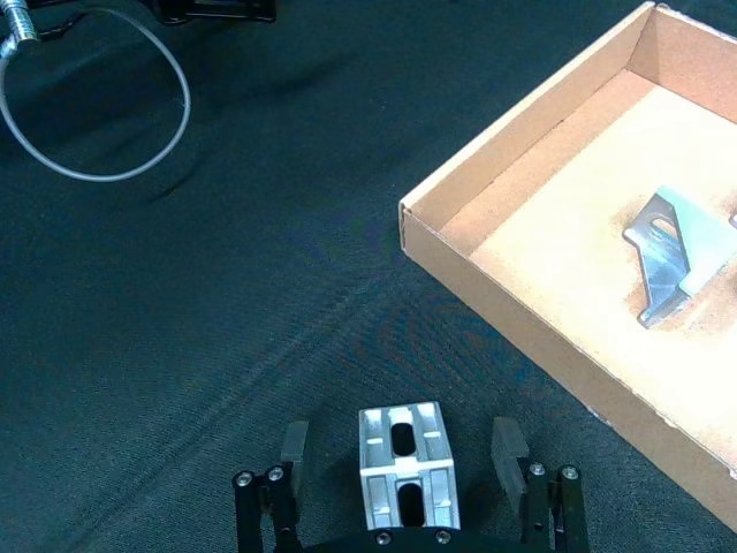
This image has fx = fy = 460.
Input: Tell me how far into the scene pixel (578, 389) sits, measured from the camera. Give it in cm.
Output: 19.0 cm
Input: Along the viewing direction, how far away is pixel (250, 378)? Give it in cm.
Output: 21.0 cm
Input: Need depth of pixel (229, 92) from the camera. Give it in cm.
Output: 30.1 cm
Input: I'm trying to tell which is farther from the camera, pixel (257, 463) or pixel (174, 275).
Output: pixel (174, 275)
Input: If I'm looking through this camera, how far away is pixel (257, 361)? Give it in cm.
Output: 21.4 cm
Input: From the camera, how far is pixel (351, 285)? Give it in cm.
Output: 22.9 cm
